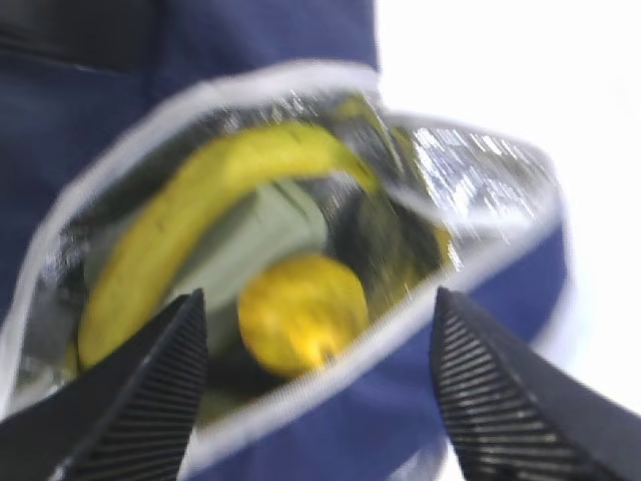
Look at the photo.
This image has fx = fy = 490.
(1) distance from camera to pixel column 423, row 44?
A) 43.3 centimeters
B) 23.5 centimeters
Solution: A
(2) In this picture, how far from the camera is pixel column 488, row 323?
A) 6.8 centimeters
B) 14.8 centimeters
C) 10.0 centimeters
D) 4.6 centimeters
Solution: C
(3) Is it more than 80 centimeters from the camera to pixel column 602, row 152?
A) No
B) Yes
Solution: A
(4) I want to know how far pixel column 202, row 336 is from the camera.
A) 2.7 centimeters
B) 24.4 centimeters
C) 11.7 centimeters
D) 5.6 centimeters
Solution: C
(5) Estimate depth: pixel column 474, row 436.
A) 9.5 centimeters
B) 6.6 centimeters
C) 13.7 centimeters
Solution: A
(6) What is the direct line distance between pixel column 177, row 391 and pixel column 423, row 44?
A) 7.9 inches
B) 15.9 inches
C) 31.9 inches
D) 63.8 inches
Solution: B
